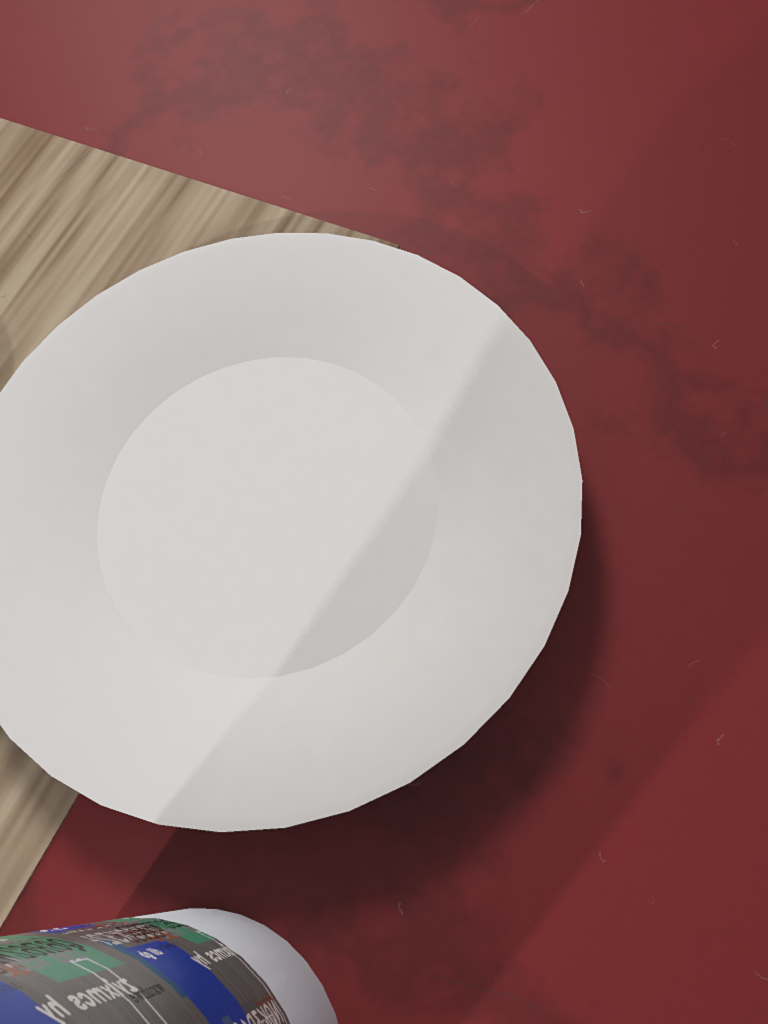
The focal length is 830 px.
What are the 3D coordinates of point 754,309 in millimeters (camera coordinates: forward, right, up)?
(257, 114, 63)

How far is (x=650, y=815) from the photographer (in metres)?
0.205

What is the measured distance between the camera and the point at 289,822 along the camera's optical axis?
0.648 ft

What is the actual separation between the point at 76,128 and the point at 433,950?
0.311 m

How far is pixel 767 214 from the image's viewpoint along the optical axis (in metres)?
0.270

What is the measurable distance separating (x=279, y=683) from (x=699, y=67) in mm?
260

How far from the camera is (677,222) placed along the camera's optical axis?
27.3cm

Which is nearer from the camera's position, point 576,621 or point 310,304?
point 576,621

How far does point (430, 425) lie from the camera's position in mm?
247

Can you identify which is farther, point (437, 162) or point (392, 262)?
point (437, 162)

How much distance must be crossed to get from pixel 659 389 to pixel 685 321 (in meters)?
0.026

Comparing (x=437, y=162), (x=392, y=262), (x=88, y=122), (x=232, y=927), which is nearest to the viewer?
(x=232, y=927)

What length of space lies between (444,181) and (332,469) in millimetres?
118

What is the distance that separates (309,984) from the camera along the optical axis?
0.190 m

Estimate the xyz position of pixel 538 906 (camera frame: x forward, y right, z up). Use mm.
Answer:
(200, 37, -95)

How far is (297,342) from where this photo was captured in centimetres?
26.3

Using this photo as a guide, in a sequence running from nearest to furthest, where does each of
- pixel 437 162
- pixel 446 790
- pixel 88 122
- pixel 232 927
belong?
pixel 232 927, pixel 446 790, pixel 437 162, pixel 88 122

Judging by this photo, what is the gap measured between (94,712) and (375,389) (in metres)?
0.122

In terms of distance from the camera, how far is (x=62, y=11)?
351 mm

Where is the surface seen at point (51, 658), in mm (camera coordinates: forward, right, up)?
(225, -90, -40)

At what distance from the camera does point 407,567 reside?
232 mm

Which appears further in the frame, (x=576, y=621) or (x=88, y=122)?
(x=88, y=122)

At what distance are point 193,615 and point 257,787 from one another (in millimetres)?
54
